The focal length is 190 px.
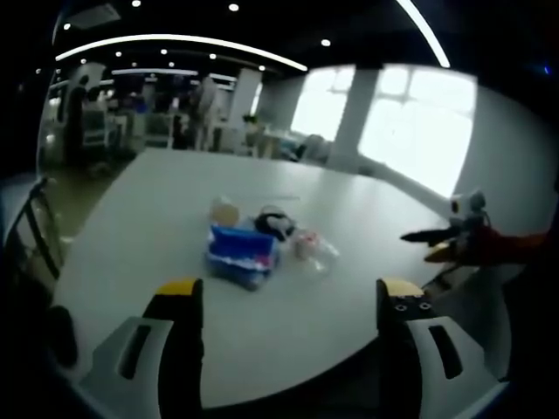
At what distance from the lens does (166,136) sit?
194.2cm

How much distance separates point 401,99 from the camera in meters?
2.04

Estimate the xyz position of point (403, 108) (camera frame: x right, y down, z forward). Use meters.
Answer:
(1.718, -1.416, 2.052)

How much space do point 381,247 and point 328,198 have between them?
37.1 centimetres

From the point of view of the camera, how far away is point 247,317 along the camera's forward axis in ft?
0.80

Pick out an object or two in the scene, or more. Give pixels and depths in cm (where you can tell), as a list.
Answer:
- dark chair [35,236]
- coiled black cable [274,225]
- blue packet [240,257]: 32.8 cm
- pale tipped-over cup [225,213]: 41.2 cm

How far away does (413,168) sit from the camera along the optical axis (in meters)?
2.04

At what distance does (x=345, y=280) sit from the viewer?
0.38m

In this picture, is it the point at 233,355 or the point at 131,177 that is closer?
the point at 233,355

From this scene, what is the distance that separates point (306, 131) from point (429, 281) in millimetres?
4187

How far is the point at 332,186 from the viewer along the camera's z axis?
1.09 metres

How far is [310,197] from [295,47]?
4.60 metres

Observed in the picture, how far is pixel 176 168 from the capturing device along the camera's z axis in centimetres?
70.4

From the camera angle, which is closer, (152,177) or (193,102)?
(152,177)

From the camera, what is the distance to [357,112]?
108.88 inches

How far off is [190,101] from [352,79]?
9.275 feet

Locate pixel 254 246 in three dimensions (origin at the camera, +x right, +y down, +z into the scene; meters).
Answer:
(-0.061, 0.080, 0.348)

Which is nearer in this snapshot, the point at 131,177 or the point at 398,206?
the point at 131,177
